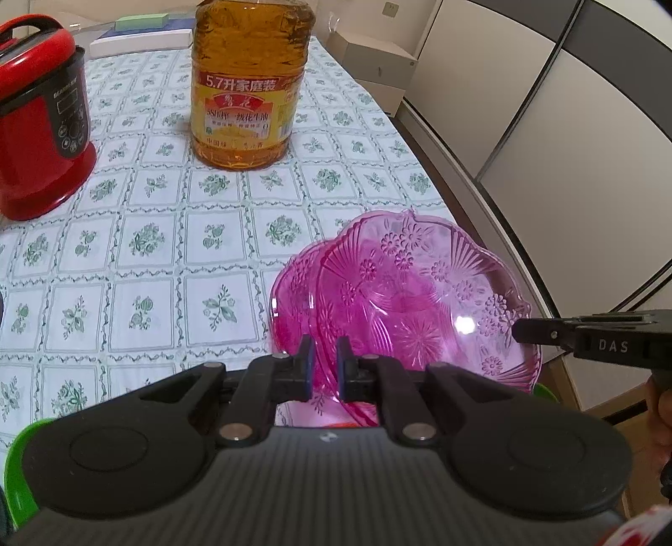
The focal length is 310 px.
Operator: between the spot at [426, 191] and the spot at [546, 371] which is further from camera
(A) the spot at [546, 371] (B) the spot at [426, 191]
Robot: (A)
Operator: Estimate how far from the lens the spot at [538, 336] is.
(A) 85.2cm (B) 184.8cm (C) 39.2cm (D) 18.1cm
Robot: (D)
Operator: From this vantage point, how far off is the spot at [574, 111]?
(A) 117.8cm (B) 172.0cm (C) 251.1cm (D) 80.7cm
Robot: (D)
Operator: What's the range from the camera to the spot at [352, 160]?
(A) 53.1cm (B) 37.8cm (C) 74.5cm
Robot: (A)
